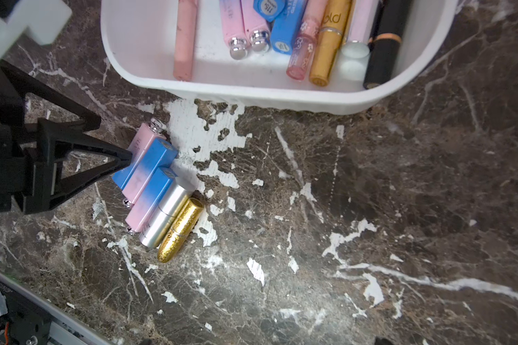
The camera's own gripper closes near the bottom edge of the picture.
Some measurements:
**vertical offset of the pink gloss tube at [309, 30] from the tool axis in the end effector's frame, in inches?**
4.8 inches up.

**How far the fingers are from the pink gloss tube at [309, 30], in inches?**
Approx. 8.1 inches.

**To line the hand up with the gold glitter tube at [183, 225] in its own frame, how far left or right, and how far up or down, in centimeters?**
8.2 centimeters left, then 3.3 centimeters down.

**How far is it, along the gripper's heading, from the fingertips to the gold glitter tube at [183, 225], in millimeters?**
Approx. 131 millimeters.

